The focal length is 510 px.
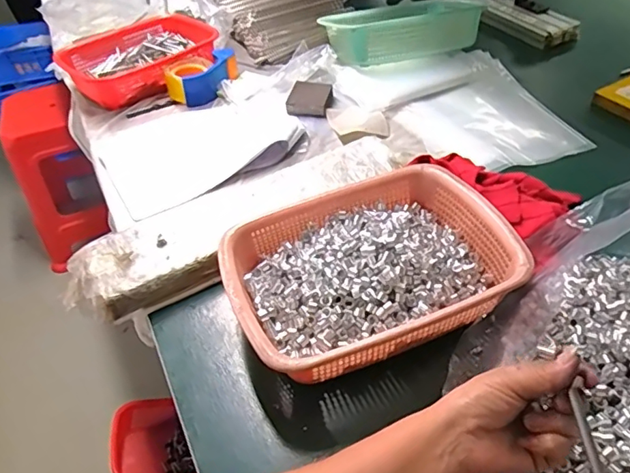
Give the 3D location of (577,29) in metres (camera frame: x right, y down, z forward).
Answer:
(0.511, -0.402, 0.991)

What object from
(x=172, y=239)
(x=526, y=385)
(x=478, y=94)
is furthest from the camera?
(x=478, y=94)

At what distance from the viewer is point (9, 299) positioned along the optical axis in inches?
61.79

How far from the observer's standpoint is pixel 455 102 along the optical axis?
881 mm

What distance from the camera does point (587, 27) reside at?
99.8cm

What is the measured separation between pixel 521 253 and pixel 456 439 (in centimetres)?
21.9

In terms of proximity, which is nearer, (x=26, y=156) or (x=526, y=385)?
(x=526, y=385)

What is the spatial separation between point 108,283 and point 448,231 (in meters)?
0.393

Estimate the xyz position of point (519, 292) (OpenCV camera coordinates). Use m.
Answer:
(0.225, 0.061, 0.555)

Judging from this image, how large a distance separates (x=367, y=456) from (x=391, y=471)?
21mm

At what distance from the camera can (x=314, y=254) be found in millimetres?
573

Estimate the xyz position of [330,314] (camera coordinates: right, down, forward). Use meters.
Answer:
(0.016, 0.078, 0.515)

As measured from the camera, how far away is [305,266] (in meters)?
0.562

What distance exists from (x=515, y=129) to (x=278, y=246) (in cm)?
44.8

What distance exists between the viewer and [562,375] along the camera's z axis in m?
0.370

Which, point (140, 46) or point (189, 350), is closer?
point (189, 350)

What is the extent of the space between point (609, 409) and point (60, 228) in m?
1.564

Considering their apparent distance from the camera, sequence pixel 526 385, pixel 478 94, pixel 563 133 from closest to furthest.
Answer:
pixel 526 385 < pixel 563 133 < pixel 478 94

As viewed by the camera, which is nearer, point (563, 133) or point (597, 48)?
point (563, 133)

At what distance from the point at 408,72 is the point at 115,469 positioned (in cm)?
91.2

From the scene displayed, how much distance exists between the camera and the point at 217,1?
1157 millimetres

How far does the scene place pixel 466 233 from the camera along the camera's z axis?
0.600 meters

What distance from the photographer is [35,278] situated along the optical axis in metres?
1.608
